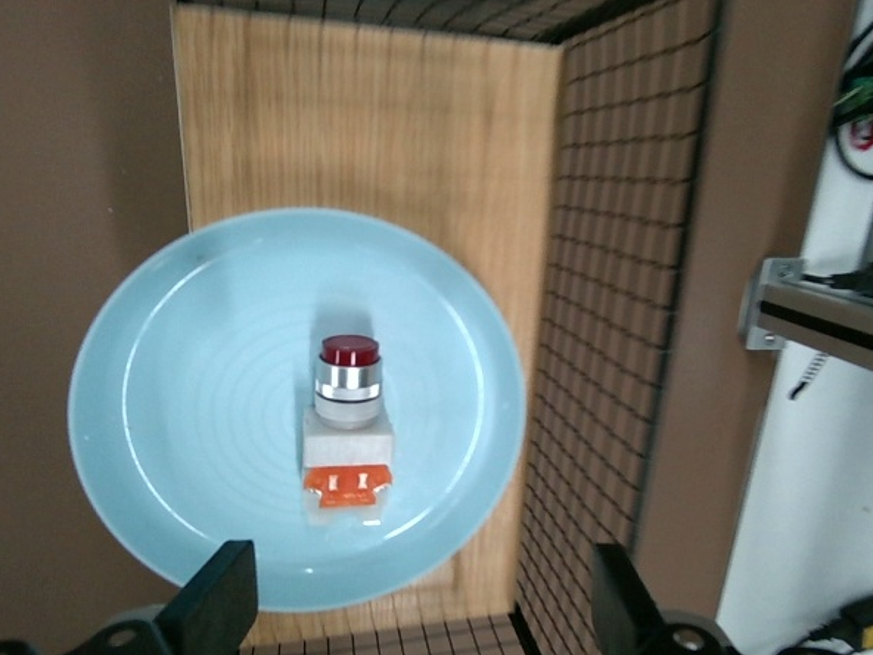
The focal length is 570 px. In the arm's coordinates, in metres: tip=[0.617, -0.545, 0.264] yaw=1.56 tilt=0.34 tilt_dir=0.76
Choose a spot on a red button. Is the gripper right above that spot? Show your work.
Red button: pixel (345, 351)
Spot straight below the gripper: (389, 449)
Offset right in the picture ≈ -0.014 m
Offset up in the picture ≈ 0.042 m
Picture right, in the arm's axes = (cos(yaw), sin(yaw)) = (cos(1.56), sin(1.56)) = (0.011, 1.000)
Picture up, in the arm's axes = (-sin(yaw), cos(yaw)) = (-1.000, 0.011)
Move = offset right × picture right + offset up × picture up = -0.014 × (0.011, 1.000) + 0.042 × (-1.000, 0.011) = (-0.042, -0.014) m
Goal = tip + move = (0.617, -0.545) + (-0.042, -0.014) = (0.575, -0.559) m
Length of the move = √((-0.042)² + (-0.014)²) = 0.044 m
Lined up (within 0.02 m)? 0.044 ≥ 0.02, so no
